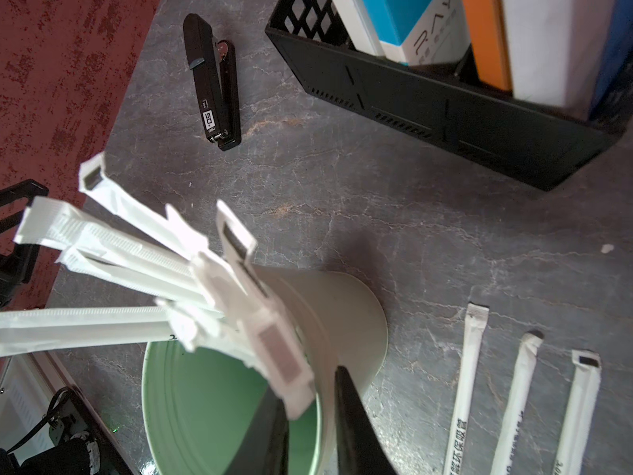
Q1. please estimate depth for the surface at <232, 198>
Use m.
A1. Approximately 0.333 m.

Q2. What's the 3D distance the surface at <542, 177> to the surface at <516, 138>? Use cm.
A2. Approximately 4.6 cm.

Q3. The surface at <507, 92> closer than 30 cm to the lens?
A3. Yes.

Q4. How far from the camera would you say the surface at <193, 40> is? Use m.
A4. Approximately 0.314 m.

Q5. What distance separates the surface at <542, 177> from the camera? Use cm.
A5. Approximately 19.5 cm.

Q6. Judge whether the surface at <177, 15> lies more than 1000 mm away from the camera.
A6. No.

